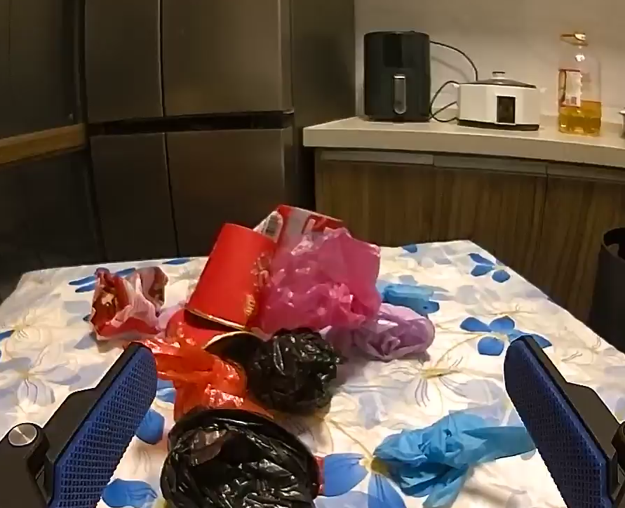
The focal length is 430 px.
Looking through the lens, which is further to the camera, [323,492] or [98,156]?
[98,156]

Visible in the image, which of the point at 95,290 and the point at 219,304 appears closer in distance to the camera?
the point at 219,304

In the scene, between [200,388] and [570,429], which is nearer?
[570,429]

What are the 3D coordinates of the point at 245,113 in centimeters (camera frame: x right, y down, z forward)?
(-16.8, -34.7, 101.5)

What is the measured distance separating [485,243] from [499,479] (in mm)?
878

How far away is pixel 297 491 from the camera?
21.4cm

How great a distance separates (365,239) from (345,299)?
0.83m

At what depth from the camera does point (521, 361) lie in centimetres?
9.8

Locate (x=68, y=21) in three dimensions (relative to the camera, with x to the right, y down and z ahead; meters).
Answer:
(-0.856, -0.780, 1.137)

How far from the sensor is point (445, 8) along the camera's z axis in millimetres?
1336

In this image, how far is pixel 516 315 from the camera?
0.47m

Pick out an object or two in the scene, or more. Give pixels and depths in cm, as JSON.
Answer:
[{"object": "pale purple bag", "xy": [393, 335], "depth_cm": 39.1}, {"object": "red snack wrapper", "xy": [126, 300], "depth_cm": 40.8}, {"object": "red carton", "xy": [235, 286], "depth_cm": 35.4}, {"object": "crumpled black bag", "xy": [242, 476], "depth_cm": 21.7}, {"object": "orange-red plastic bag", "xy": [203, 377], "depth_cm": 27.0}, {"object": "smaller black wad", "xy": [294, 367], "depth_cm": 28.9}]

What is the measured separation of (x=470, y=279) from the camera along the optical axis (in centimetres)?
59.5

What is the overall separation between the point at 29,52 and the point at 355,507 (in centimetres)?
144.3

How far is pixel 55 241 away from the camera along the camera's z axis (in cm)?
125.0

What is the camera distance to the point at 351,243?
1.175ft

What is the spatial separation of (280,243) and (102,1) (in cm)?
114.7

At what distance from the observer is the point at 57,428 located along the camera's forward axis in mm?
72
